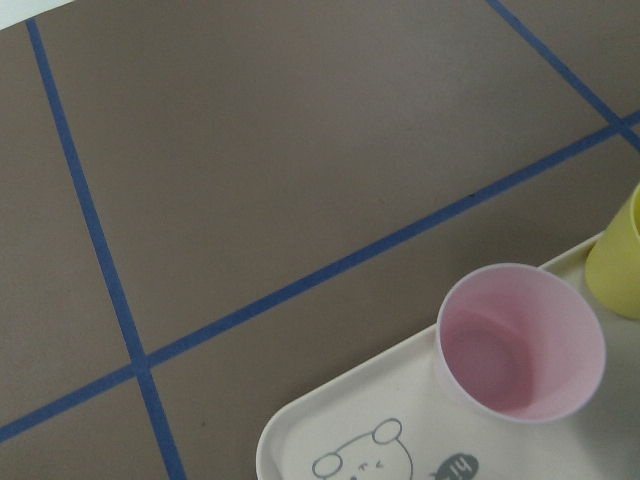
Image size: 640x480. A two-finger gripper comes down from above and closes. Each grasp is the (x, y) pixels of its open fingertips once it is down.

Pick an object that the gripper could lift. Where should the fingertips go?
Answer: [[431, 312], [528, 433]]

